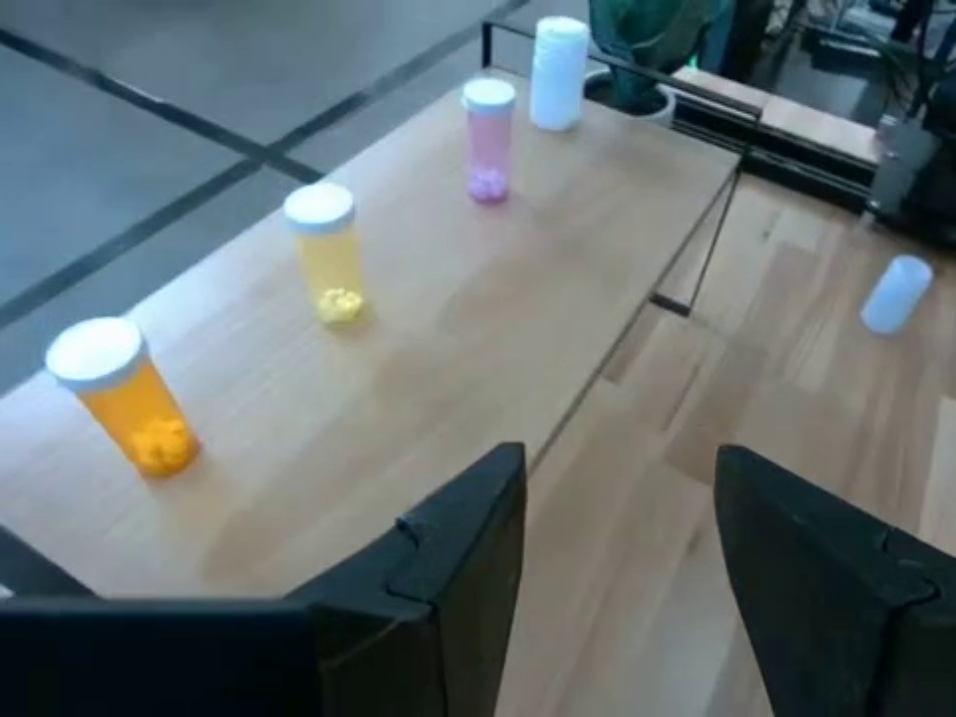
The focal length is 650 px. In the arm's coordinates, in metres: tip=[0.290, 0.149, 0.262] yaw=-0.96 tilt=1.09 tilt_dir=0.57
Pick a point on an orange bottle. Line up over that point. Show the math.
Orange bottle: at (122, 401)
Spot straight below the gripper: (572, 692)
Offset right in the image ≈ -0.149 m
Offset up in the image ≈ 0.069 m
Image right, in the arm's axes = (cos(yaw), sin(yaw)) = (cos(-0.96), sin(-0.96)) = (0.574, -0.819)
Image up, in the arm's axes = (-sin(yaw), cos(yaw)) = (0.819, 0.574)
Move = offset right × image right + offset up × image up = -0.149 × (0.574, -0.819) + 0.069 × (0.819, 0.574) = (-0.029, 0.162) m
New position = tip + move = (0.290, 0.149) + (-0.029, 0.162) = (0.261, 0.311) m
Distance to move = √((-0.029)² + 0.162²) = 0.165 m
Already lined up (within 0.02 m)? 0.165 ≥ 0.02, so no
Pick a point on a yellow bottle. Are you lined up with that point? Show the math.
Yellow bottle: at (325, 247)
Spot straight below the gripper: (572, 692)
Offset right in the image ≈ -0.105 m
Offset up in the image ≈ 0.150 m
Image right, in the arm's axes = (cos(yaw), sin(yaw)) = (cos(-0.96), sin(-0.96)) = (0.574, -0.819)
Image up, in the arm's axes = (-sin(yaw), cos(yaw)) = (0.819, 0.574)
Move = offset right × image right + offset up × image up = -0.105 × (0.574, -0.819) + 0.150 × (0.819, 0.574) = (0.063, 0.172) m
New position = tip + move = (0.290, 0.149) + (0.063, 0.172) = (0.353, 0.321) m
Distance to move = √(0.063² + 0.172²) = 0.183 m
Lined up (within 0.02 m)? 0.183 ≥ 0.02, so no
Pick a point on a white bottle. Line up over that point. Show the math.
White bottle: at (560, 70)
Spot straight below the gripper: (572, 692)
Offset right in the image ≈ -0.013 m
Offset up in the image ≈ 0.335 m
Image right, in the arm's axes = (cos(yaw), sin(yaw)) = (cos(-0.96), sin(-0.96)) = (0.574, -0.819)
Image up, in the arm's axes = (-sin(yaw), cos(yaw)) = (0.819, 0.574)
Move = offset right × image right + offset up × image up = -0.013 × (0.574, -0.819) + 0.335 × (0.819, 0.574) = (0.267, 0.203) m
New position = tip + move = (0.290, 0.149) + (0.267, 0.203) = (0.557, 0.352) m
Distance to move = √(0.267² + 0.203²) = 0.335 m
Already lined up (within 0.02 m)? 0.335 ≥ 0.02, so no
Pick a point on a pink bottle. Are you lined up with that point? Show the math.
Pink bottle: at (486, 140)
Spot straight below the gripper: (572, 692)
Offset right in the image ≈ -0.050 m
Offset up in the image ≈ 0.255 m
Image right, in the arm's axes = (cos(yaw), sin(yaw)) = (cos(-0.96), sin(-0.96)) = (0.574, -0.819)
Image up, in the arm's axes = (-sin(yaw), cos(yaw)) = (0.819, 0.574)
Move = offset right × image right + offset up × image up = -0.050 × (0.574, -0.819) + 0.255 × (0.819, 0.574) = (0.180, 0.187) m
New position = tip + move = (0.290, 0.149) + (0.180, 0.187) = (0.470, 0.336) m
Distance to move = √(0.180² + 0.187²) = 0.260 m
Lined up (within 0.02 m)? 0.260 ≥ 0.02, so no
